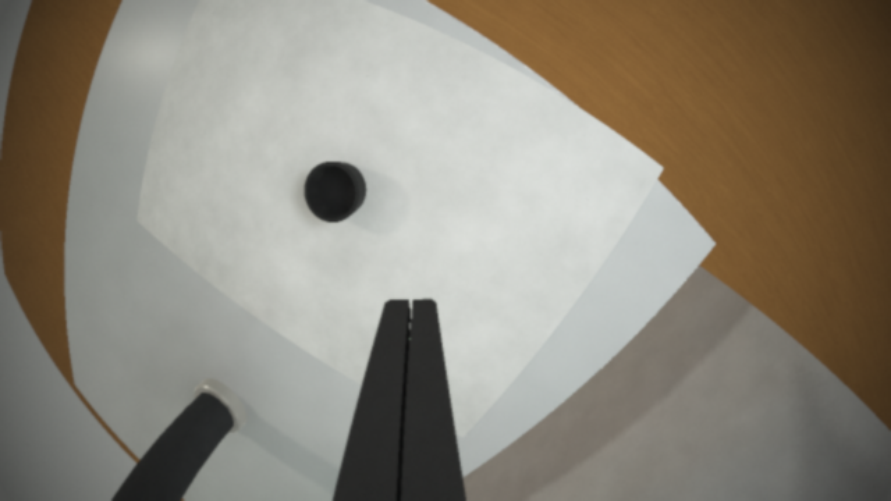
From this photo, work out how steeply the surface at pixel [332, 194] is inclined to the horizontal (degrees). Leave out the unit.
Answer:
0
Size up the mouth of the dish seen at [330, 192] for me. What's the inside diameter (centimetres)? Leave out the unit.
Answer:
5
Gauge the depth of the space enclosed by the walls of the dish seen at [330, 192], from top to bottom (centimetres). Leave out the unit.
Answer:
2
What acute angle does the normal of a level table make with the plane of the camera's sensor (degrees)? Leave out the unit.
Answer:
71
